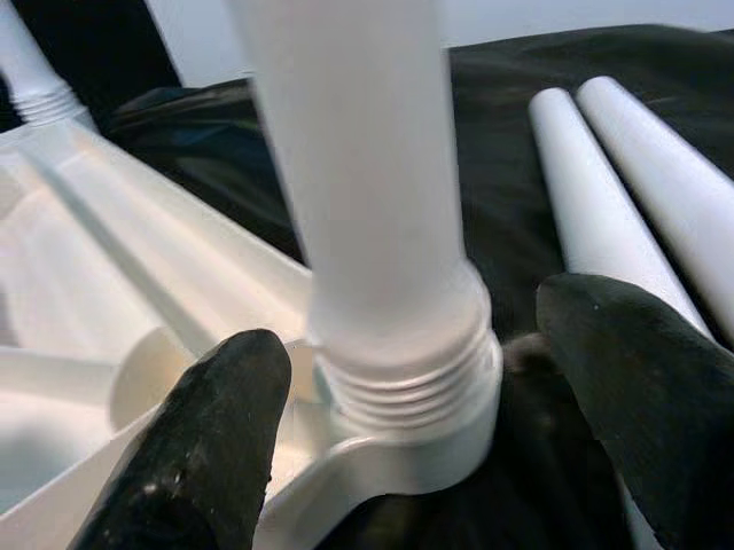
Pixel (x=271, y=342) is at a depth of 93 millimetres.
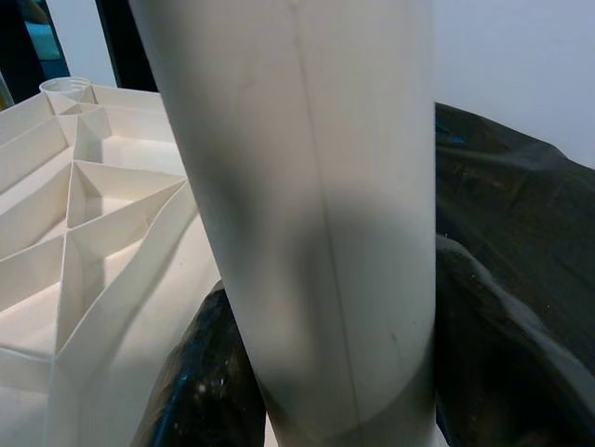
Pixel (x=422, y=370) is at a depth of 64 millimetres.
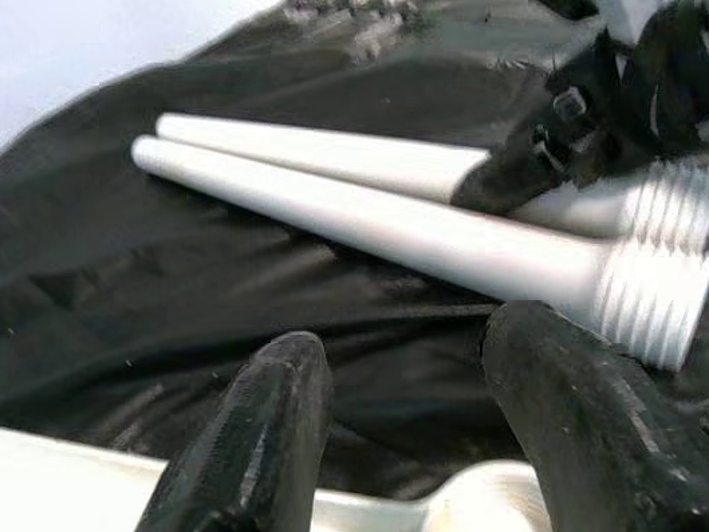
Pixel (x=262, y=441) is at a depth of 65 millimetres.
